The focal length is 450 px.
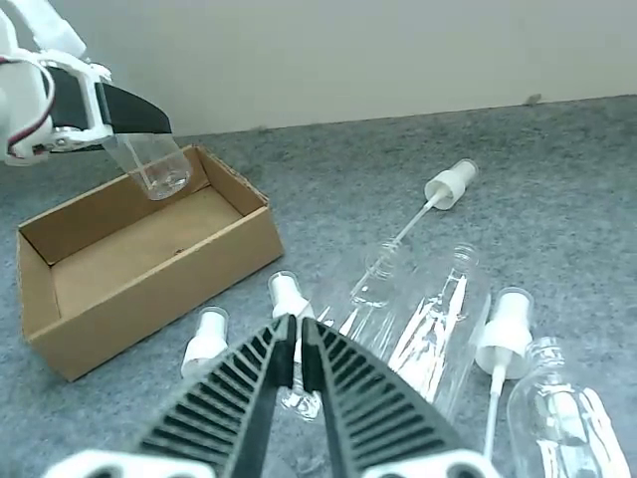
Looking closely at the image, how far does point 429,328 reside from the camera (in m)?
0.23

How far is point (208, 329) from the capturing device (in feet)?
0.82

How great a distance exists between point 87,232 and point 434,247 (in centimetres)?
27.8

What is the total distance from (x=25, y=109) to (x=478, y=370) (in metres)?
0.24

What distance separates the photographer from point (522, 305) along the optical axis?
215mm

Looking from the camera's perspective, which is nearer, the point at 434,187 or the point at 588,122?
the point at 434,187

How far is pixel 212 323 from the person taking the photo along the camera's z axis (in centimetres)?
25.5

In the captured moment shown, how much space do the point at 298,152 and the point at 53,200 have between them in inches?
10.36

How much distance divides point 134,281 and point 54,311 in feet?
0.32

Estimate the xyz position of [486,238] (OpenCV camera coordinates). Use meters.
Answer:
(0.097, -0.001, 0.278)

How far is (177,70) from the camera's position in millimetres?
469

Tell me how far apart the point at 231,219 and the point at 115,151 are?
104 millimetres

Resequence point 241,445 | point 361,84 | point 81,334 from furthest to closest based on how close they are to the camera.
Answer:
point 361,84 → point 81,334 → point 241,445

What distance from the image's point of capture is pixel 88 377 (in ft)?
0.87

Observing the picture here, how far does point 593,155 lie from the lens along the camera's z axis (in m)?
0.32

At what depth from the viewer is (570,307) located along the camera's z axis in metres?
0.23

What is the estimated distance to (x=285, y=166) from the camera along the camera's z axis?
40.9 cm

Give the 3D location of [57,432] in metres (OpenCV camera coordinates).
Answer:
(-0.145, 0.103, 0.239)

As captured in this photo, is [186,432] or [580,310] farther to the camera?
[580,310]

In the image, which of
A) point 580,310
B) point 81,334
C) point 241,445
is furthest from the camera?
point 81,334

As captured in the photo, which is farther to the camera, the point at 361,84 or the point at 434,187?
the point at 361,84

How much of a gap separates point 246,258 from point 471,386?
15.6 cm

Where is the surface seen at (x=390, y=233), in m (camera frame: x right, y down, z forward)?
(0.041, -0.004, 0.303)
